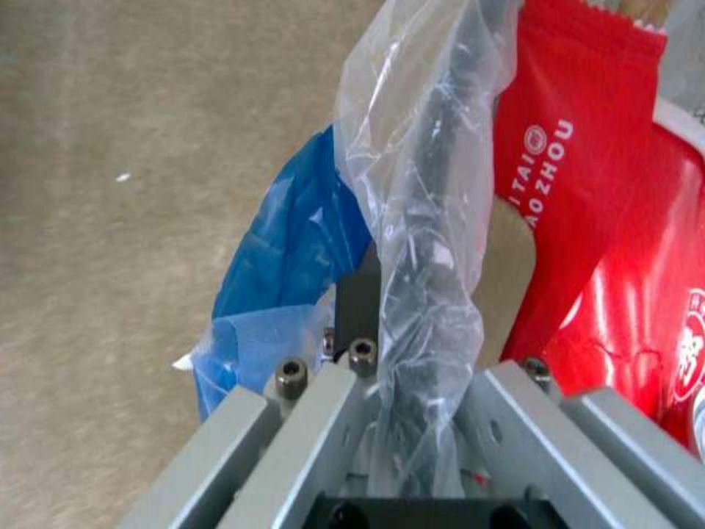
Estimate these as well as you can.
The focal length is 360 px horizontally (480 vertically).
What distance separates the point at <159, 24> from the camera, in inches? It's about 21.2 inches away.
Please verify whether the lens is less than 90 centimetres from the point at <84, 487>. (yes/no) yes
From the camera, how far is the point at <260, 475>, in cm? 6.7 centimetres, roughly.
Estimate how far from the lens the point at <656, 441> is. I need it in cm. 7.3 centimetres from the camera.
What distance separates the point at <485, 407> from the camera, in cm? 9.1 centimetres.
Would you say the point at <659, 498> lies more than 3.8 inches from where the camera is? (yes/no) no
